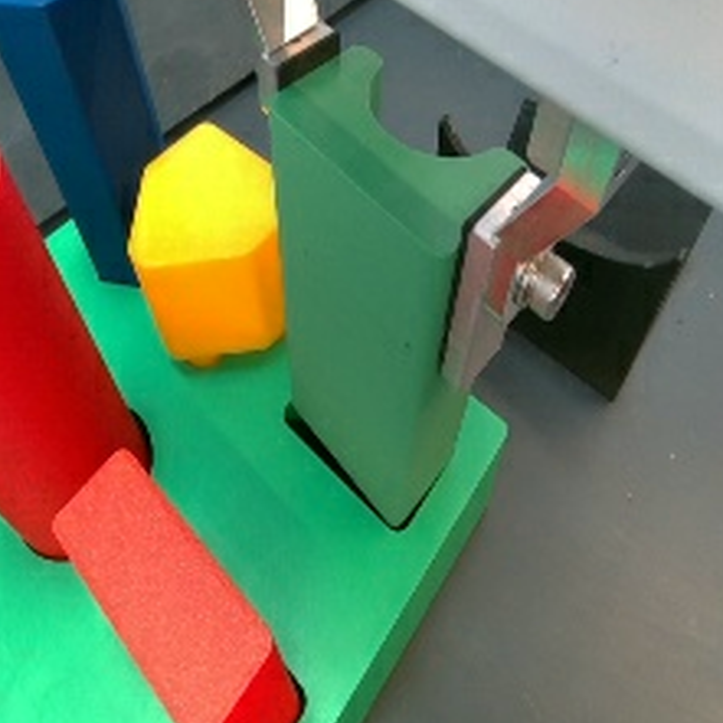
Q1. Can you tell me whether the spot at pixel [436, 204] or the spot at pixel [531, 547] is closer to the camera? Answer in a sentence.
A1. In the comparison between the spot at pixel [436, 204] and the spot at pixel [531, 547], the closer to the camera is the spot at pixel [436, 204].

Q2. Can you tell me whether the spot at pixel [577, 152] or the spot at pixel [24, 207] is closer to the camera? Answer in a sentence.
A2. In the comparison between the spot at pixel [577, 152] and the spot at pixel [24, 207], the closer to the camera is the spot at pixel [577, 152].

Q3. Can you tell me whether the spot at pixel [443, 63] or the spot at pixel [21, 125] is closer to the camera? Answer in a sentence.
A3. In the comparison between the spot at pixel [443, 63] and the spot at pixel [21, 125], the closer to the camera is the spot at pixel [21, 125].

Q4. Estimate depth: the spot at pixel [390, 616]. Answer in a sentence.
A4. In camera coordinates, the spot at pixel [390, 616] has a depth of 0.173 metres.

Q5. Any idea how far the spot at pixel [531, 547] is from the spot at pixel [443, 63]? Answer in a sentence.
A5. The segment joining the spot at pixel [531, 547] and the spot at pixel [443, 63] has a length of 0.319 metres.

